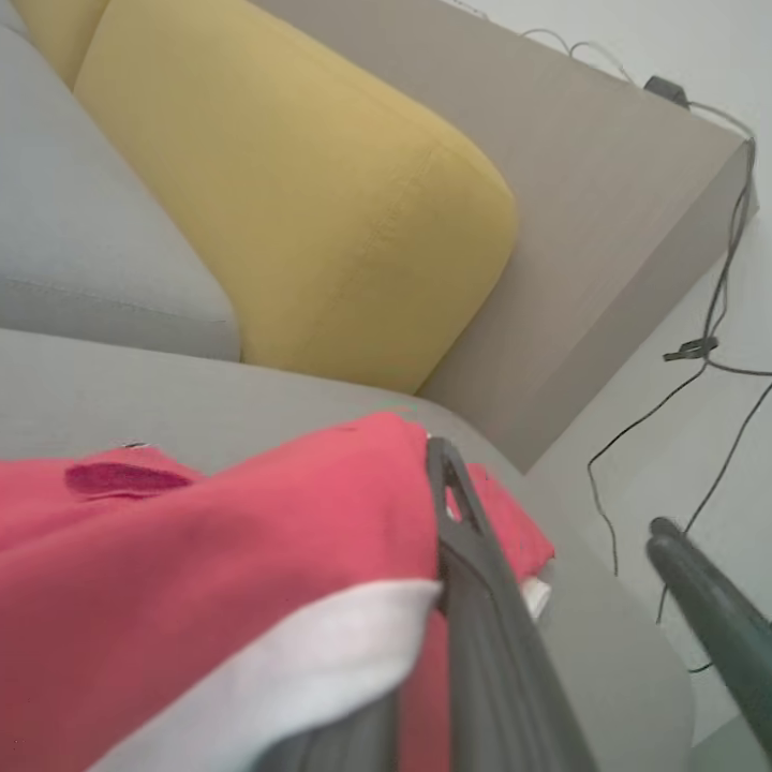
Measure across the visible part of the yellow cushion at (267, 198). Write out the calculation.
Physical span ≈ 36.6 cm
Opposite edges: (218, 279), (351, 63)
Apparent span = √((351 - 218)² + (279 - 63)²) = 254 px
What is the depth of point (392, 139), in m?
0.642
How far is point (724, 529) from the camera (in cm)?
84.0
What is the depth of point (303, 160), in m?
0.681
